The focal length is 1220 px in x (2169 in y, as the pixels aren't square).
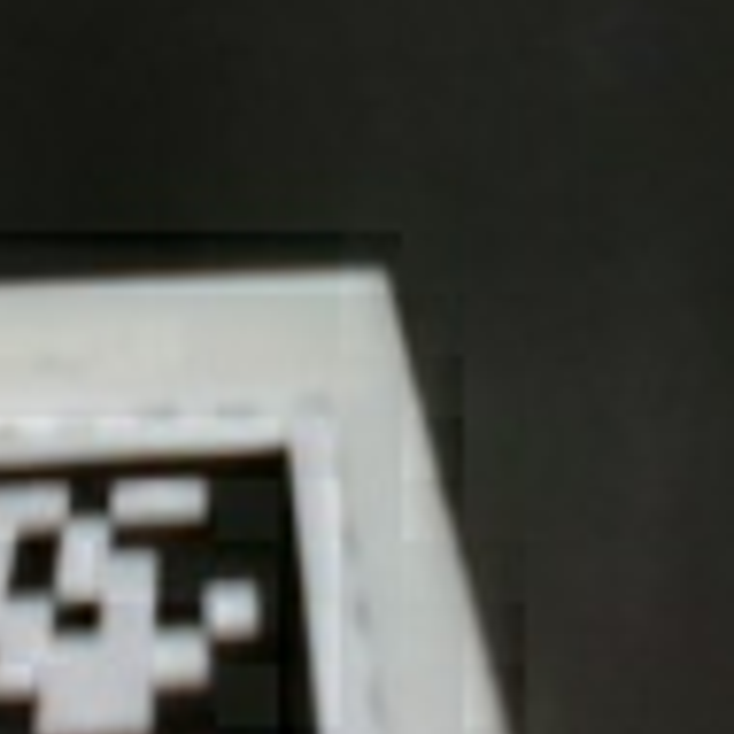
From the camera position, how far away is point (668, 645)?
15.6 cm

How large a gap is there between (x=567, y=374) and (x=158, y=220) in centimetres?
4.9

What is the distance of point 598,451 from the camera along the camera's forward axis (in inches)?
5.88

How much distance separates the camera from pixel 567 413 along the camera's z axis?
0.485 feet

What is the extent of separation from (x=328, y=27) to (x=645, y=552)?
5.4 centimetres

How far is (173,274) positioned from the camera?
13.9 centimetres

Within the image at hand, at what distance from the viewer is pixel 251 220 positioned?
139 mm

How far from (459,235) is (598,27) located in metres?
0.020

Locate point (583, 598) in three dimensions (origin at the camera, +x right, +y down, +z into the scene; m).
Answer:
(0.026, 0.016, 0.153)

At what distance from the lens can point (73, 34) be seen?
13.2cm

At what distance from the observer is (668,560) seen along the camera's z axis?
0.503 ft

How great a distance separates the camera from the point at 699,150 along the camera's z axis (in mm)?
143

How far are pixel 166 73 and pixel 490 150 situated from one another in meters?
0.037

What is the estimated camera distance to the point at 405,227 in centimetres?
14.1

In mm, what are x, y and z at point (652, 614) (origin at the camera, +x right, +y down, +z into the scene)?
(34, 17, 155)

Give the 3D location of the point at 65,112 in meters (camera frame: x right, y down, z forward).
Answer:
(-0.034, -0.016, 0.133)

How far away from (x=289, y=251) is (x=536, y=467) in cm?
3.3
